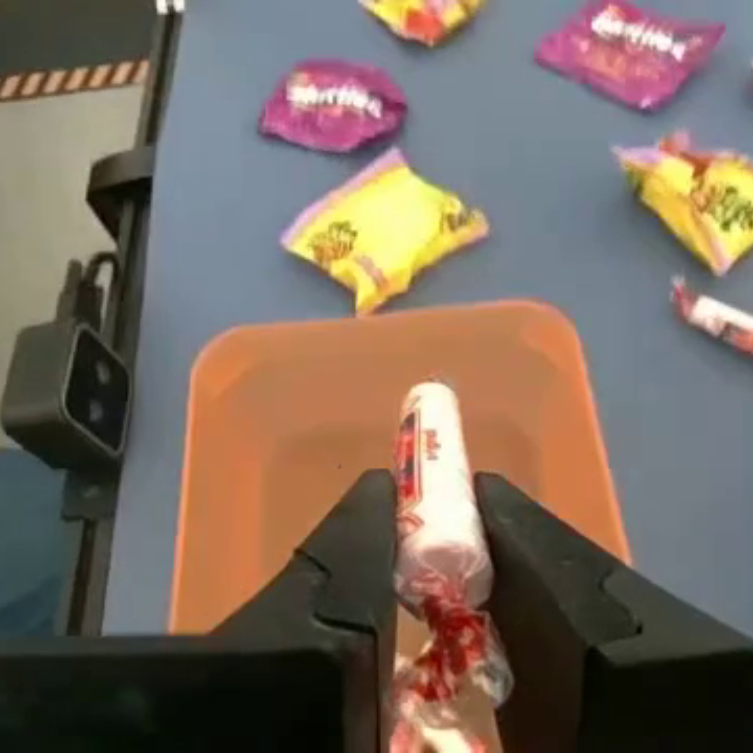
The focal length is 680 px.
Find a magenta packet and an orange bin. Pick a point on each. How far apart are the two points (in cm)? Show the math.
Magenta packet: at (628, 51), depth ≈ 37.7 cm
Orange bin: at (302, 383), depth ≈ 25.4 cm
Offset across the image ≈ 25.0 cm
Depth offset = 37.7 - 25.4 = 12.3 cm
Distance = √(offset across the image² + depth offset²) = √(25.0² + 12.3²) = 27.9 cm
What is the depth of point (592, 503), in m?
0.203
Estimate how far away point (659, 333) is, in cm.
29.0
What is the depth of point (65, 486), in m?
0.276
